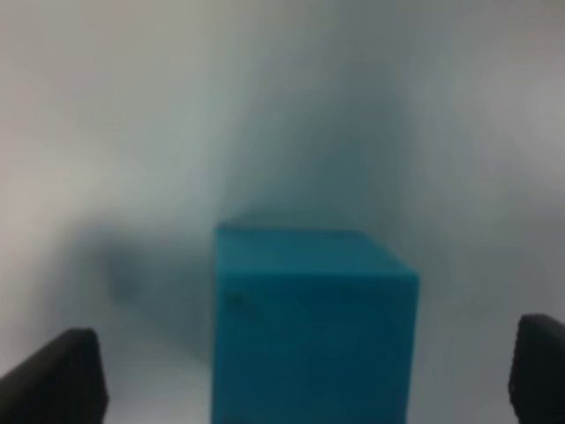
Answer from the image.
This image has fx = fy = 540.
lateral delta fingertips to the blue cube at pixel (313, 323) -> My estimate is 0.3 centimetres right.
wrist view, fingers at the blue cube at pixel (313, 323), up or down? -> It has to go up to point at the blue cube at pixel (313, 323).
